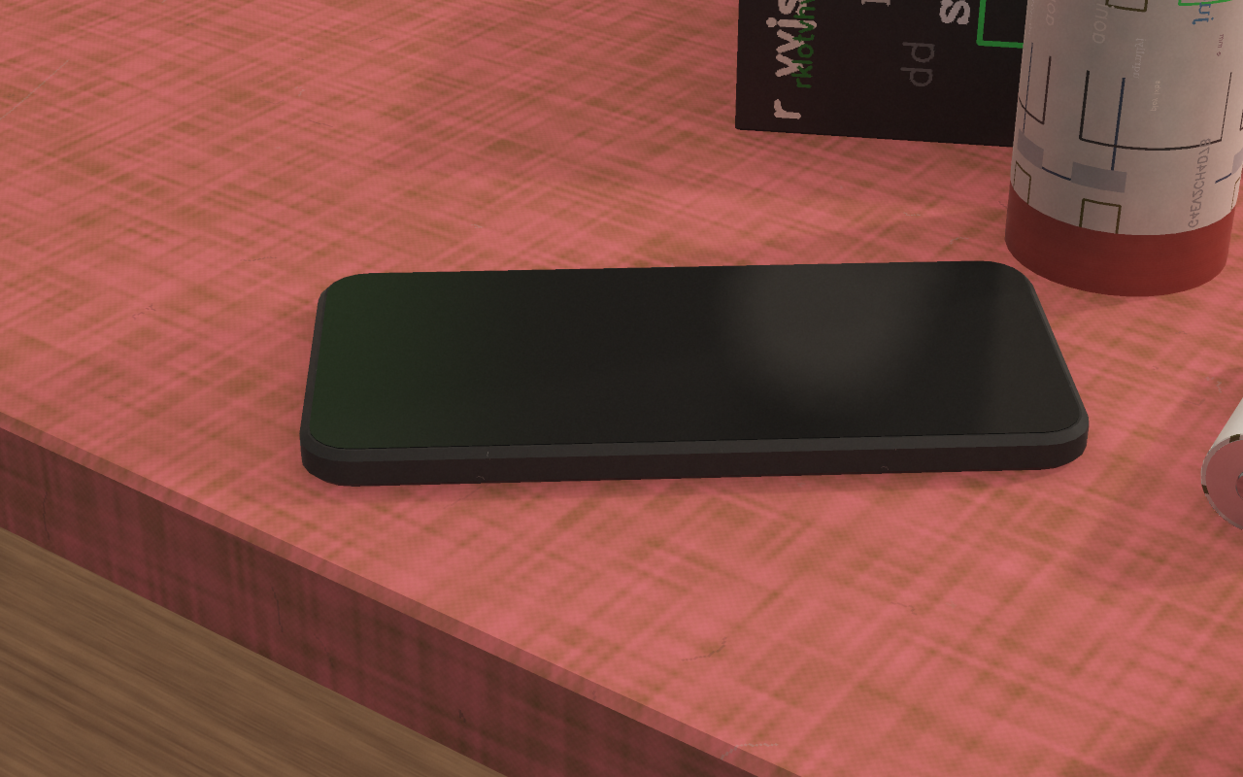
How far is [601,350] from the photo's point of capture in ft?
1.491

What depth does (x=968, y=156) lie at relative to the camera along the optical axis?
55.1 centimetres

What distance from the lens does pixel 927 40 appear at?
0.544m

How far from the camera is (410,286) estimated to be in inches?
18.79

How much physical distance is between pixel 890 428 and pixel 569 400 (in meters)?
0.062

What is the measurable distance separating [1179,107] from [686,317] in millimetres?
111

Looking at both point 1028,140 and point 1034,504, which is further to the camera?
point 1028,140

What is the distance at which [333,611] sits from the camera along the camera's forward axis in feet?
1.340

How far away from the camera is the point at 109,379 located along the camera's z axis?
46.0 centimetres

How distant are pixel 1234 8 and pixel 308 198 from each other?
213 mm

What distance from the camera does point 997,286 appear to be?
478mm

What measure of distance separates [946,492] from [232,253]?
6.94 inches

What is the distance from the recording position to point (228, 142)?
0.558 m

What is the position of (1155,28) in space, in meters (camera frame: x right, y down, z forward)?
(0.108, -0.073, 0.459)

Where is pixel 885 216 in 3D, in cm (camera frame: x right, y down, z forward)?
(6.1, -4.0, 52.4)

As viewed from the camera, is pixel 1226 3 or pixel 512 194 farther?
pixel 512 194

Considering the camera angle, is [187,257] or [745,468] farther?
[187,257]
